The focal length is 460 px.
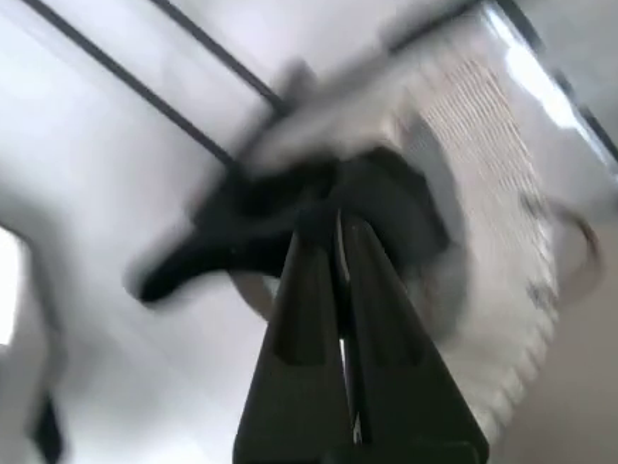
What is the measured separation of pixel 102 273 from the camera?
77.5 cm

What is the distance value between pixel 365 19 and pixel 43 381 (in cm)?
98.7

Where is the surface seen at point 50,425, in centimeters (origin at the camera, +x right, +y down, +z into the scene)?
(-30.9, 23.0, 52.8)

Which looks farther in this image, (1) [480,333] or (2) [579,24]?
(2) [579,24]

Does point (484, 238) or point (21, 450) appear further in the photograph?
point (484, 238)

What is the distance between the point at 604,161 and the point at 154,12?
4.874 ft

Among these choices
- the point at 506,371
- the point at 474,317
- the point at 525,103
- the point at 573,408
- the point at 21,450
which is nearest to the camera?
the point at 21,450

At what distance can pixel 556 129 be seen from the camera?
145.7cm

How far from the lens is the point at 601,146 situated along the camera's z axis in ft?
5.088

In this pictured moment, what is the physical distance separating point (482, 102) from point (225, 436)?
0.748m

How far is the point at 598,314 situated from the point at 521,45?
2.587 feet

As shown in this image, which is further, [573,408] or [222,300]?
[573,408]

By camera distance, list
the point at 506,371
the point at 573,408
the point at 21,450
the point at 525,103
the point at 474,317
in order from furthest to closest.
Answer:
1. the point at 525,103
2. the point at 573,408
3. the point at 474,317
4. the point at 506,371
5. the point at 21,450

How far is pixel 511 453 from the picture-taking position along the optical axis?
124.0 cm

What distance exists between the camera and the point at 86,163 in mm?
768

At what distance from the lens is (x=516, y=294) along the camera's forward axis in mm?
715

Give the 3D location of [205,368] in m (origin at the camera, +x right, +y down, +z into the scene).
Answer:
(-0.198, 0.260, 0.864)

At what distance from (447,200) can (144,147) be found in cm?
54.7

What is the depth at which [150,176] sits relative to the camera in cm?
82.0

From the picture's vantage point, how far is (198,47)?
0.872 meters

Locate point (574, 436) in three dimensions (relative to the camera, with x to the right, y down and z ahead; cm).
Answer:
(66.1, 50.9, 115.2)

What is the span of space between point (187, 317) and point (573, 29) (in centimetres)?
125.4

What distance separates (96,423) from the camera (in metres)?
0.768
